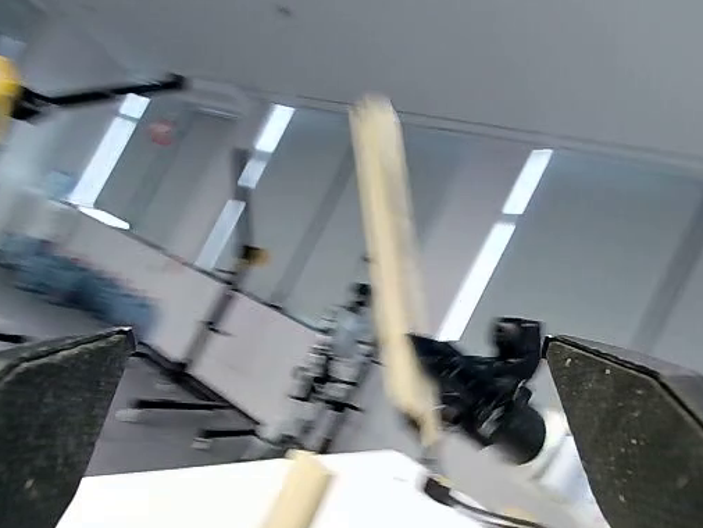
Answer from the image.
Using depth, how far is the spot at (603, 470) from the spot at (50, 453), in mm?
The spot at (50, 453) lies at a distance from the spot at (603, 470) of about 94 mm.
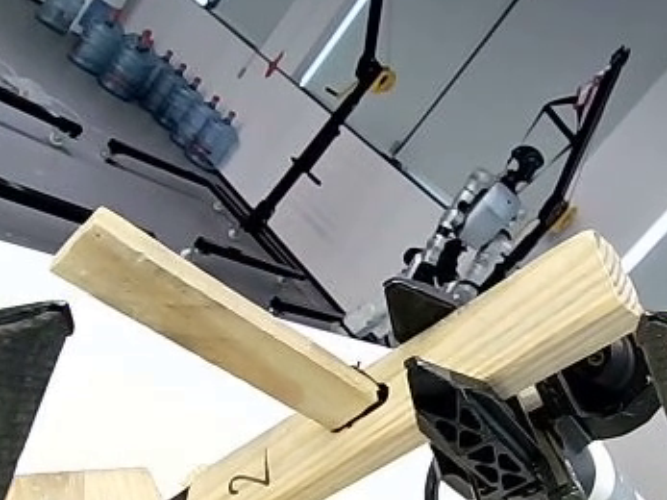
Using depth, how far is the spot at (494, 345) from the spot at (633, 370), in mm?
The spot at (633, 370) lies at a distance from the spot at (494, 345) of about 71 mm.
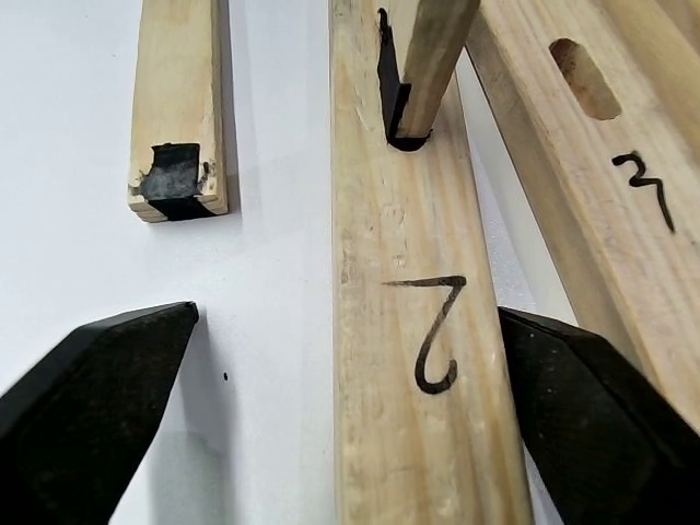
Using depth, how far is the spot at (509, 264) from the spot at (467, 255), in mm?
The spot at (467, 255) lies at a distance from the spot at (509, 264) of about 34 mm.
